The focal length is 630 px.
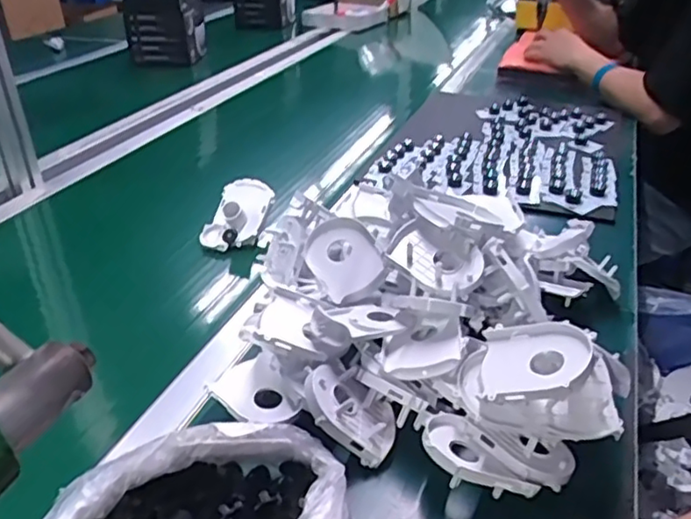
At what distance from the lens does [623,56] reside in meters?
1.258

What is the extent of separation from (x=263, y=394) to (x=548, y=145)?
683 mm

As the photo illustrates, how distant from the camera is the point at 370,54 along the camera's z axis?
77.62 inches

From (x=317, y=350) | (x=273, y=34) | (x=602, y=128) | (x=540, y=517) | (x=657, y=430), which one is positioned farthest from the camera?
(x=273, y=34)

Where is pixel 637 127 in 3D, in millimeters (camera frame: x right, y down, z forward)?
(506, -228, 1096)

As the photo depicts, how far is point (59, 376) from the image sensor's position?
25.2 cm

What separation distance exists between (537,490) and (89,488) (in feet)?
0.972

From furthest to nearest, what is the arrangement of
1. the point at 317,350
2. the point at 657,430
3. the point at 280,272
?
the point at 657,430 → the point at 280,272 → the point at 317,350

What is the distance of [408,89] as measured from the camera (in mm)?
2364

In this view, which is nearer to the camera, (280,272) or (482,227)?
(482,227)

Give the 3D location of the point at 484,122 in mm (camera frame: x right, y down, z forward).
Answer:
(247, -243, 1125)

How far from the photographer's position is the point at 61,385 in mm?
253

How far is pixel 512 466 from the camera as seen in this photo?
45.7cm

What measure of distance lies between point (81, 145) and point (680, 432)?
94.8 centimetres

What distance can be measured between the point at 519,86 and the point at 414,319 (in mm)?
804

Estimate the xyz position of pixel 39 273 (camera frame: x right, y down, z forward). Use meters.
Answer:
(-0.478, 0.023, 0.989)

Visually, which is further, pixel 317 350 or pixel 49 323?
pixel 49 323

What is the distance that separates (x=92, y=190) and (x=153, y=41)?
1.335ft

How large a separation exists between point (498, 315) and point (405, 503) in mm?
214

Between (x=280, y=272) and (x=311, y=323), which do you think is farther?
(x=280, y=272)

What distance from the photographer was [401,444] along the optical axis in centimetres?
49.3

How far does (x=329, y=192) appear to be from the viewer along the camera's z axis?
3.198 ft

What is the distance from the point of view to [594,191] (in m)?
0.847
